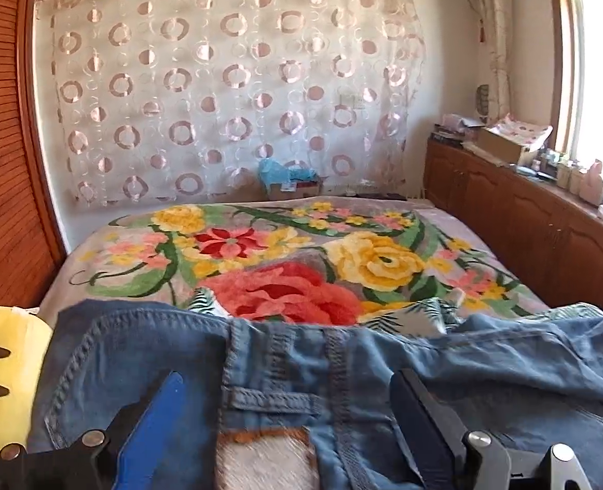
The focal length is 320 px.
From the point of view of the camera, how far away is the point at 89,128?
4.769 feet

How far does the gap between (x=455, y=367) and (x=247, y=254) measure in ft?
2.573

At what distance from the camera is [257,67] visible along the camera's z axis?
158.6 centimetres

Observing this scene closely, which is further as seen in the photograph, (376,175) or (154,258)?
(376,175)

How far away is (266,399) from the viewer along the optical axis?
0.542 feet

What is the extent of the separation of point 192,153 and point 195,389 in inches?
68.74

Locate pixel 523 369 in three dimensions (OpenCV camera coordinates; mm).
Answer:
(168, 85, 184)

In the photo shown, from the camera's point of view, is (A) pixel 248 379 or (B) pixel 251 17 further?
(B) pixel 251 17

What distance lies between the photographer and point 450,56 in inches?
69.07

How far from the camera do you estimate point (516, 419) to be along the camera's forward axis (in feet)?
0.521

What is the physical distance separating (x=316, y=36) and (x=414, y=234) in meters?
1.287

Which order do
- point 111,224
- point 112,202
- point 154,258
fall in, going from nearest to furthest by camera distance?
1. point 154,258
2. point 111,224
3. point 112,202

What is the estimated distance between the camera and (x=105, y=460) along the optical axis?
2.10 inches

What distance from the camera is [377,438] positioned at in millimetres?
157

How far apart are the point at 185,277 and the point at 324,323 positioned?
37.8 centimetres

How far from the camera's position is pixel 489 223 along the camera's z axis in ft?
5.151

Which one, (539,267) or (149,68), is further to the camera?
(149,68)

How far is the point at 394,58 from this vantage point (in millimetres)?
1687

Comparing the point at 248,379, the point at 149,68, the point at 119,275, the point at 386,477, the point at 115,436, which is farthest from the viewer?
the point at 149,68

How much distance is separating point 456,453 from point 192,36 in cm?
190.0

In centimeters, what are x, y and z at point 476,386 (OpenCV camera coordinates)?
(12.5, 9.4, 18.6)

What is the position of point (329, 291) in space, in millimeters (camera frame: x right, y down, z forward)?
(71, 115, 798)

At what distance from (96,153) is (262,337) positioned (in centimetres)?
186.4
